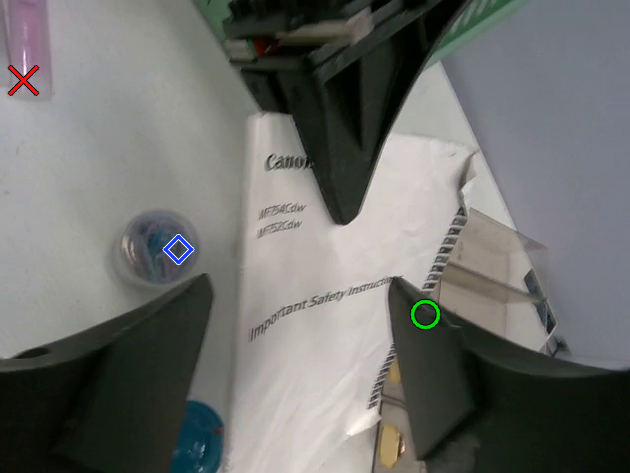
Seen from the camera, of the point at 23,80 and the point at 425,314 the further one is the point at 23,80.
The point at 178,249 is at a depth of 298 millimeters.
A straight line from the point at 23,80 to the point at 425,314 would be 345 millimeters long.
